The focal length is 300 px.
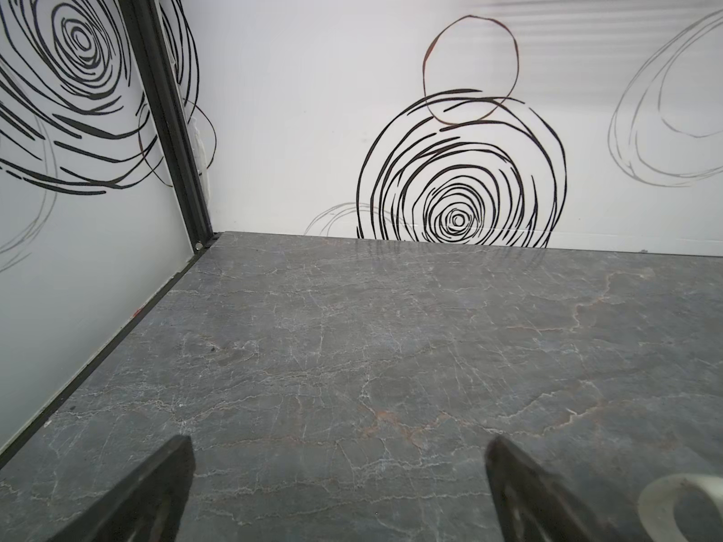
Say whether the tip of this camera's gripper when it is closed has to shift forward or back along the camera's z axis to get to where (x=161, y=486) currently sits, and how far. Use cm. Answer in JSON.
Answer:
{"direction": "back", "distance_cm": 2.0}

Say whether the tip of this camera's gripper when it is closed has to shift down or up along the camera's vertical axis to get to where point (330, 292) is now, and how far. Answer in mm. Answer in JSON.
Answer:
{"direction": "up", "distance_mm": 28}

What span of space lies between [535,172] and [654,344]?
25.7 centimetres

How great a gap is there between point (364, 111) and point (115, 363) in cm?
41.9

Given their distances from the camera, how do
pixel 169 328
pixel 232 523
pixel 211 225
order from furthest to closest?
pixel 211 225, pixel 169 328, pixel 232 523

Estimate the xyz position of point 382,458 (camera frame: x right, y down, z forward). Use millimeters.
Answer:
(14, 124, 214)

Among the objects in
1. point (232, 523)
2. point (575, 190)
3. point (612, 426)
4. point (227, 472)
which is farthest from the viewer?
point (575, 190)

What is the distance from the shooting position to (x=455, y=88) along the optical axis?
42.8 cm

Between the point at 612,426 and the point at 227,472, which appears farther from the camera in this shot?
the point at 612,426

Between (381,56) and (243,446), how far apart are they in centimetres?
45.1

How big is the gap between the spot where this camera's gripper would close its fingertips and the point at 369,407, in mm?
161

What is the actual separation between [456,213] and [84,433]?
506mm

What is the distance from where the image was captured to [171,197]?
0.455 meters

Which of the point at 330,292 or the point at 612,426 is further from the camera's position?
the point at 330,292

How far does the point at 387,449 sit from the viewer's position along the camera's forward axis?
0.220 meters

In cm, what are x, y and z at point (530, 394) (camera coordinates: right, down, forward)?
(14.0, 9.7, 26.4)

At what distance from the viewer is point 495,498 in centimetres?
9.1

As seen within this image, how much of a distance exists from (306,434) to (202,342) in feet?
0.472

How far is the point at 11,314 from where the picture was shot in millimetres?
247

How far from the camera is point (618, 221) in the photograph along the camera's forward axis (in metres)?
0.494

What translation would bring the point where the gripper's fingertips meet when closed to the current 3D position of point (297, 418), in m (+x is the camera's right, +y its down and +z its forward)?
(-0.043, 0.056, 0.141)

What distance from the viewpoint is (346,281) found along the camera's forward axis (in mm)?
385

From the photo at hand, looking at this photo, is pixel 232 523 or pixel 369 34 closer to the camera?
pixel 232 523

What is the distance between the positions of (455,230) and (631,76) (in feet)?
0.882

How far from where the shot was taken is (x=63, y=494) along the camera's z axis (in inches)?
7.17

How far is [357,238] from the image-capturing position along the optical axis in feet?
1.574

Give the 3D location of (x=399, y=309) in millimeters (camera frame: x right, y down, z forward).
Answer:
(41, 41, 345)
